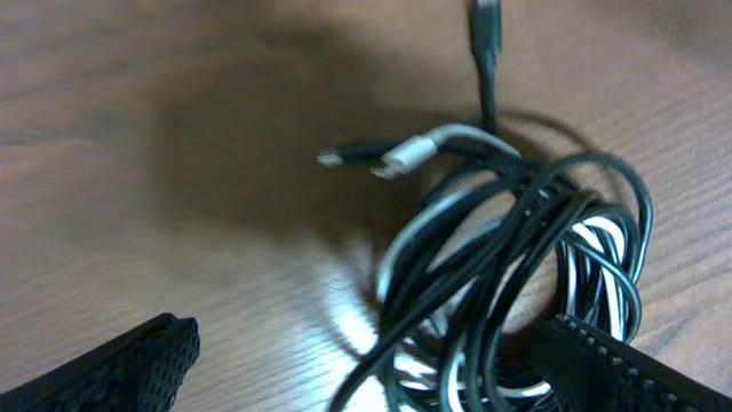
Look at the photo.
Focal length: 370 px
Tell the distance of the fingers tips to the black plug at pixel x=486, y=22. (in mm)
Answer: Around 135 millimetres
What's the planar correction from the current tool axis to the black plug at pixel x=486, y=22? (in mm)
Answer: Right by 50 millimetres / up by 74 millimetres
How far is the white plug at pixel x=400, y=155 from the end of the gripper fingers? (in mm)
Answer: Around 78 millimetres
